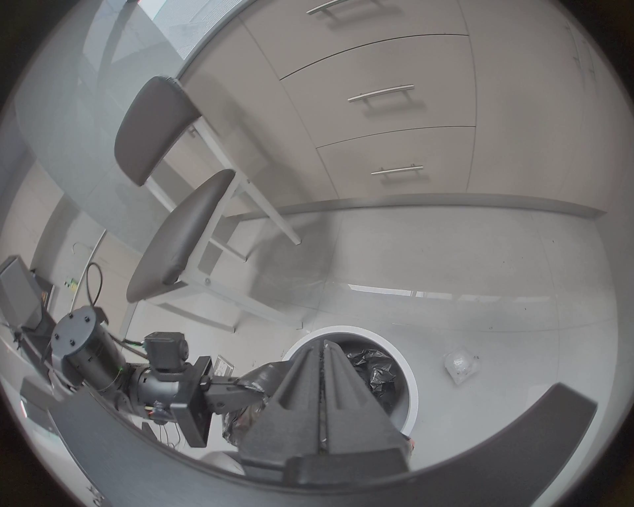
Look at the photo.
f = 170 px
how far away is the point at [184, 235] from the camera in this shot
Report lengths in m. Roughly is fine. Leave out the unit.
0.27
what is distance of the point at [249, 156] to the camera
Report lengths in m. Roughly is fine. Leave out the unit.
0.57
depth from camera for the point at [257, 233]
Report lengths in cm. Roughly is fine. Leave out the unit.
97
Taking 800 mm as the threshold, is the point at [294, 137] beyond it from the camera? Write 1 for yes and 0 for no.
0
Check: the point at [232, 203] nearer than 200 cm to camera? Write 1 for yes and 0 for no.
1
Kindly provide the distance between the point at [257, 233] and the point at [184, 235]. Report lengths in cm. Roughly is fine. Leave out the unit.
72
